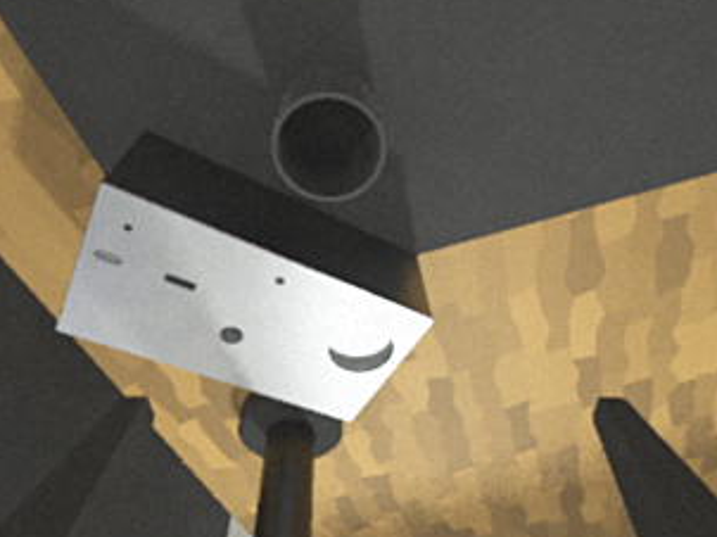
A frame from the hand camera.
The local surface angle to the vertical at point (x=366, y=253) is 0 degrees.
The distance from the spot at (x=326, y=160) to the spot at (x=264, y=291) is 3 inches.
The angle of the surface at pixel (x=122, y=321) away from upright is 90 degrees.
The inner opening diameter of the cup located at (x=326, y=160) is 2 inches.
